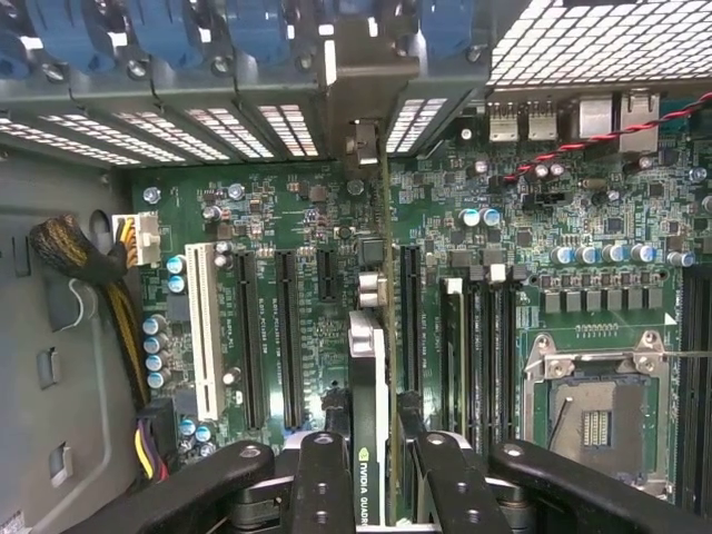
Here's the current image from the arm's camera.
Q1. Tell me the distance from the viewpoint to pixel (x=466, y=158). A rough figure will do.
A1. about 8 inches

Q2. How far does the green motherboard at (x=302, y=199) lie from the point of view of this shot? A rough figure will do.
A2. about 8 inches

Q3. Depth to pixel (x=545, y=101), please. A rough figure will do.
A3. about 8 inches

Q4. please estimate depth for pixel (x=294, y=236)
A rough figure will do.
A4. about 9 inches

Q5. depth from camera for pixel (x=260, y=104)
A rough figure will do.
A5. about 5 inches

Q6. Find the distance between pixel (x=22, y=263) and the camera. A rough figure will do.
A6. about 6 inches

